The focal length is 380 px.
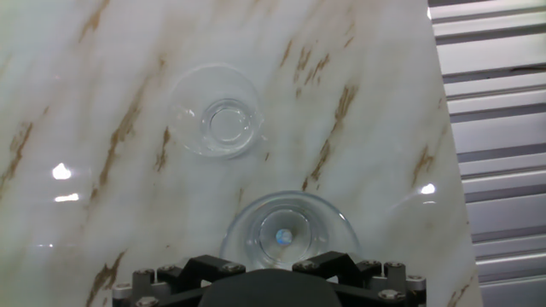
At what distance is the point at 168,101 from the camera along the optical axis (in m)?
0.385

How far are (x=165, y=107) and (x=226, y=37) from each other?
0.307 ft

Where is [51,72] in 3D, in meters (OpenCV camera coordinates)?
(-0.223, -0.077, 0.386)

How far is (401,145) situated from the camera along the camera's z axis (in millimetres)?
383

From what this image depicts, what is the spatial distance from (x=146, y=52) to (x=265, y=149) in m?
0.155

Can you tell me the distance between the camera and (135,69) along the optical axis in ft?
1.270

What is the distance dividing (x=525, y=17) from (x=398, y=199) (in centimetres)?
22.8

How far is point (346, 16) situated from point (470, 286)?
0.292 meters

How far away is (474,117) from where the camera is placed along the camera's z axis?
387 millimetres

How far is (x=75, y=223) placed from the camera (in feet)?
1.231

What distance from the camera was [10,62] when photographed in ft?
1.267

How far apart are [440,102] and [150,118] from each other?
11.39 inches

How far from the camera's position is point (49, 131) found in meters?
0.382

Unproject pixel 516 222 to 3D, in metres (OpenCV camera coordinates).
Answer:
(0.237, 0.071, 0.380)

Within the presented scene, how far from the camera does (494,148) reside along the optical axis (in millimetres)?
384

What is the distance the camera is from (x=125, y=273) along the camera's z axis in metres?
0.371

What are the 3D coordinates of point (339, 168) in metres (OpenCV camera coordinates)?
(0.064, 0.018, 0.381)

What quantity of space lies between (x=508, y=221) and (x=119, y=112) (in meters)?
0.398
